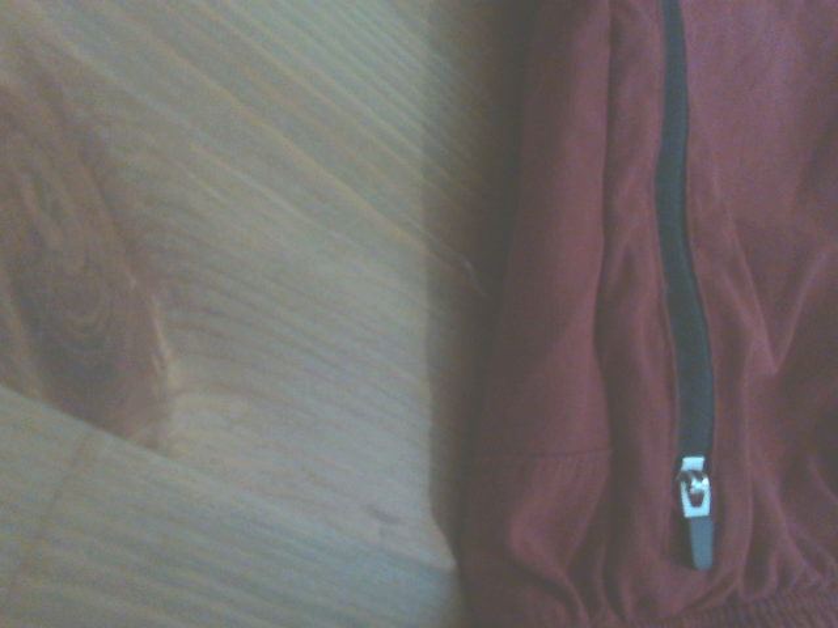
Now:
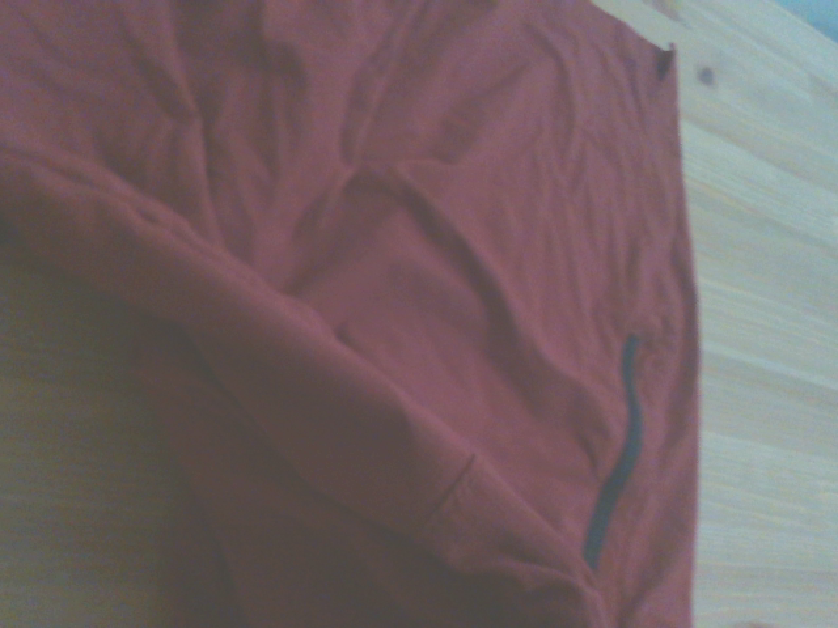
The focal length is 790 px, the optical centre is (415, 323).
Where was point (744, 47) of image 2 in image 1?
out of view
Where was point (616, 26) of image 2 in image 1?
out of view
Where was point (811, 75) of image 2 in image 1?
out of view
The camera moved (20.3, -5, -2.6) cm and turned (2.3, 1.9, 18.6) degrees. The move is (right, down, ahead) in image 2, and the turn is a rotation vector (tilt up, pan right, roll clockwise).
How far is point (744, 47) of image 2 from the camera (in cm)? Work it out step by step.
Match in image 1: out of view, so can't triangulate
Depth by eye ≈ 58.7 cm
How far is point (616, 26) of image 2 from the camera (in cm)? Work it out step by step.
Match in image 1: out of view, so can't triangulate
Depth by eye ≈ 49.7 cm
